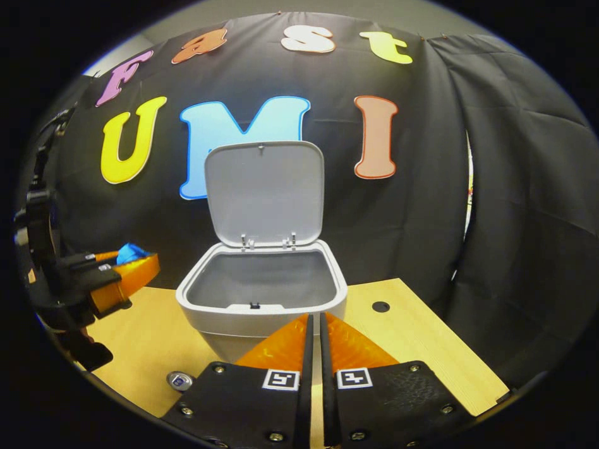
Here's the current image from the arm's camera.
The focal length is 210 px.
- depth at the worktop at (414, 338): 0.360 m
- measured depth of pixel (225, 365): 0.065 m
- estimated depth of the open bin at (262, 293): 0.405 m
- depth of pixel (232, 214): 0.335 m
